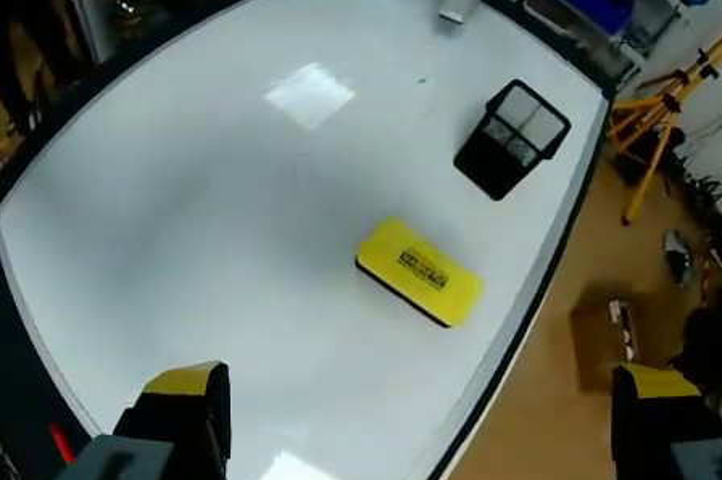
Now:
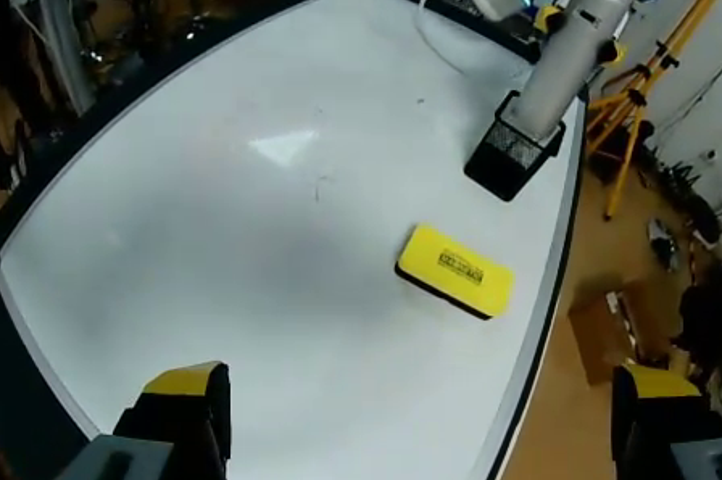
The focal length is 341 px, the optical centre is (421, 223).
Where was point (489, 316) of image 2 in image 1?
[448, 325]
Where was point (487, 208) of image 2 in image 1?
[472, 205]
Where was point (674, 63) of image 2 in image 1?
[713, 74]
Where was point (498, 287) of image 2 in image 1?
[462, 295]
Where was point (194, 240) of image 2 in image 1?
[169, 209]
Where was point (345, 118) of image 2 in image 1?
[338, 94]
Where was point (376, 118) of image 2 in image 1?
[370, 96]
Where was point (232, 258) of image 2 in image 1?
[201, 230]
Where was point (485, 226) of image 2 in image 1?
[465, 225]
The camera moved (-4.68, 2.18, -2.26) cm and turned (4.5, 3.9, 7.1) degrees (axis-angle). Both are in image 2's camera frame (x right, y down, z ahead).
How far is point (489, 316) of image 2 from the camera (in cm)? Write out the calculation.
Match in image 1: (448, 325)
Lens distortion: small
Without the rotation = (448, 325) rotated by (-4.5, -3.9, -7.1) degrees = (440, 352)
Shift in x = 440 - 489 = -49 px
Pixels from centre = 440 - 421 = 19 px
Depth = (focal length * move right - pixels from centre * move ahead) / shift = (341 * (-4.68) - 19 * (-2.26)) / (-49) = (-1595.88 - (-42.94)) / (-49) = -1552.94 / (-49) = 31.7 cm
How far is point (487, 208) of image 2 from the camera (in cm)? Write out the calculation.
Match in image 1: (472, 205)
Lens distortion: small
Without the rotation = (472, 205) rotated by (-4.5, -3.9, -7.1) degrees = (448, 227)
Shift in x = 448 - 487 = -39 px
Pixels from centre = 448 - 421 = 27 px
Depth = (focal length * move right - pixels from centre * move ahead) / shift = (341 * (-4.68) - 27 * (-2.26)) / (-39) = (-1595.88 - (-61.02)) / (-39) = -1534.86 / (-39) = 39.4 cm
